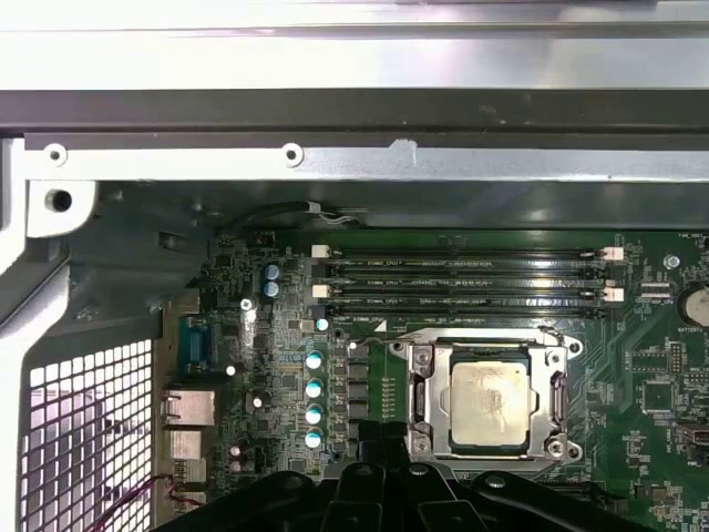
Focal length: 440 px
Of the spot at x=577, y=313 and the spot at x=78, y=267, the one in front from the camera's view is the spot at x=78, y=267.
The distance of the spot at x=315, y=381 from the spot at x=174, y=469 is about 8.3 cm.
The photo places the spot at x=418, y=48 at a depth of 26.4 cm.
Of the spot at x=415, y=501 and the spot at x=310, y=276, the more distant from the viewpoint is the spot at x=310, y=276.
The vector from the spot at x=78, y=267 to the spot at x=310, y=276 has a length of 13.5 cm.
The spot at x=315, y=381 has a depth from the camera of 23.3 cm.
